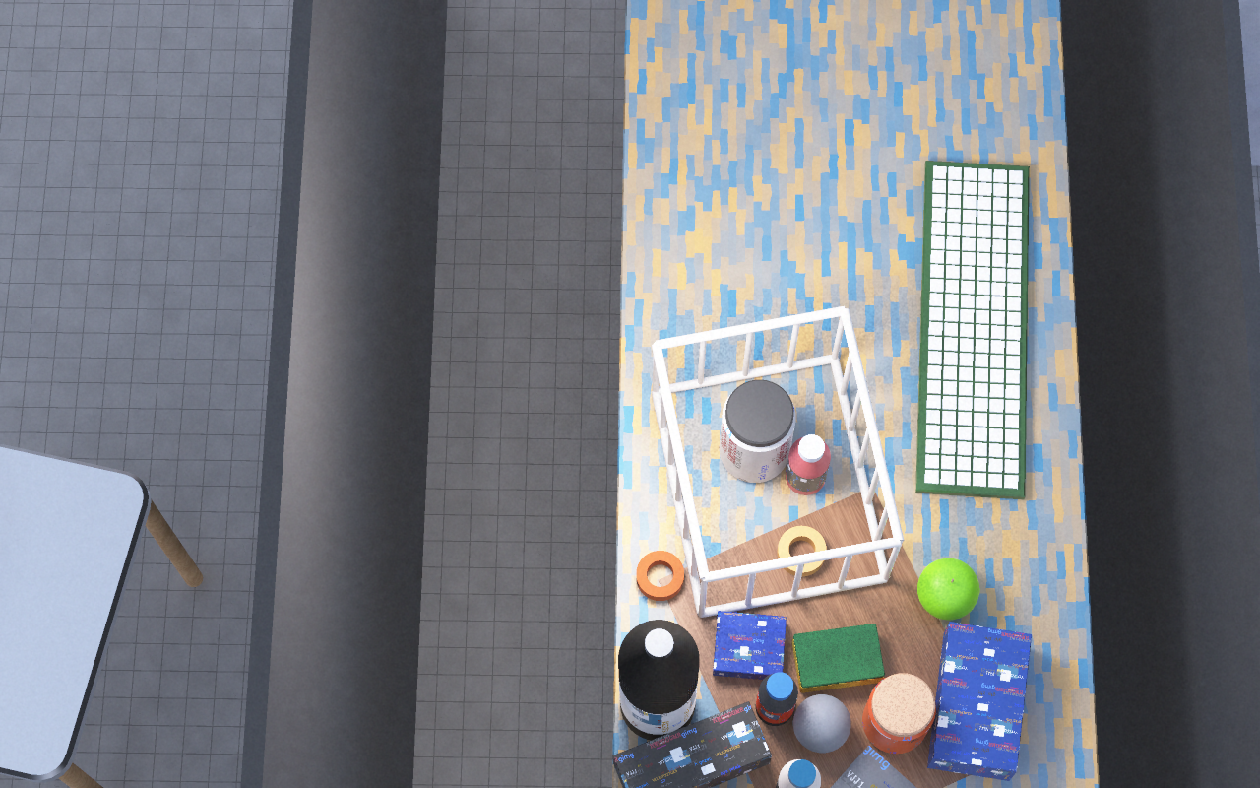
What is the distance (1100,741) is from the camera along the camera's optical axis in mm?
3530

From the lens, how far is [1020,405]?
9.553ft

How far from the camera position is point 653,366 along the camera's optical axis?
9.316 ft

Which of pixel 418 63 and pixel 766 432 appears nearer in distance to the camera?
pixel 766 432

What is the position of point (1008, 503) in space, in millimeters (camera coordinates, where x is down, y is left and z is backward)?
(132, -454, -2886)

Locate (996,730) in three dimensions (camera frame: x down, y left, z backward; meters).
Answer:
(0.382, -0.417, -2.734)

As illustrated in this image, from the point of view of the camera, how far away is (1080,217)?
147.45 inches

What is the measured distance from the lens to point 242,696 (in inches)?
145.49

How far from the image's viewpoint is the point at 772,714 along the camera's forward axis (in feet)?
8.989

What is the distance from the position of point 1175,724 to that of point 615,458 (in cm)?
111.1

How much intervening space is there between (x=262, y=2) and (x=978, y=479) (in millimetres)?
1771

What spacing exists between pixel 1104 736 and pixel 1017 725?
805mm

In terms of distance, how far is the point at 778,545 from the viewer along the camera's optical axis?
2.870 metres

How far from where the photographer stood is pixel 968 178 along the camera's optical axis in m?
3.007

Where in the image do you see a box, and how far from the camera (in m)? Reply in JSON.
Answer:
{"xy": [979, 701], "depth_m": 2.745}

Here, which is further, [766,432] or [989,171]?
[989,171]

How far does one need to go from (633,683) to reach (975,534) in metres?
0.528

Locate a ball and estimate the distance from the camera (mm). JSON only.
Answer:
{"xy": [822, 723], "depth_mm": 2732}

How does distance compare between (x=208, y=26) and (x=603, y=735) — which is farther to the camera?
(x=208, y=26)
